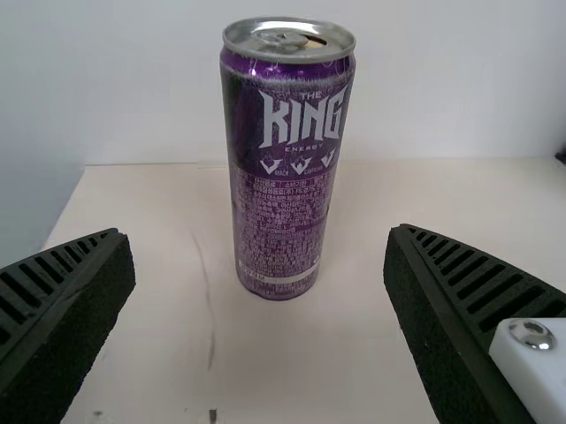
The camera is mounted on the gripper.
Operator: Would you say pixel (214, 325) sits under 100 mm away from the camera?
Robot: Nope.
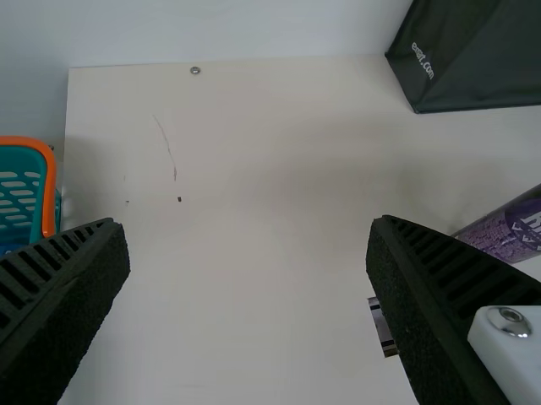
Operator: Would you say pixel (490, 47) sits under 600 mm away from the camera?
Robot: Yep.
